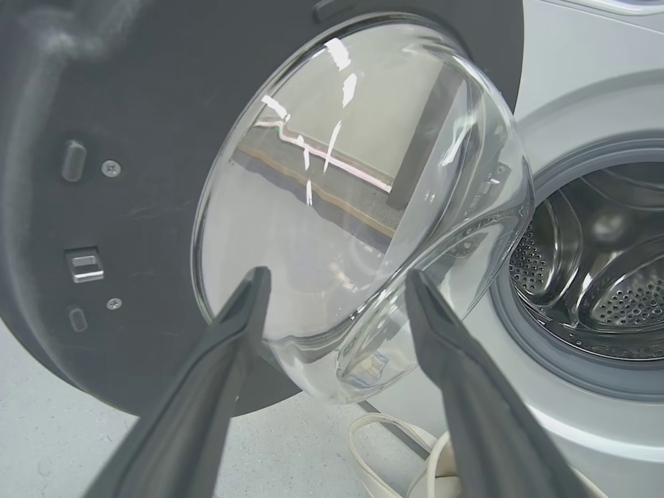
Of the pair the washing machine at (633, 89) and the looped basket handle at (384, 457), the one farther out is the looped basket handle.
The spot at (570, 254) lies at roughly 713 millimetres from the camera.
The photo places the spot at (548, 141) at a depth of 398 millimetres.
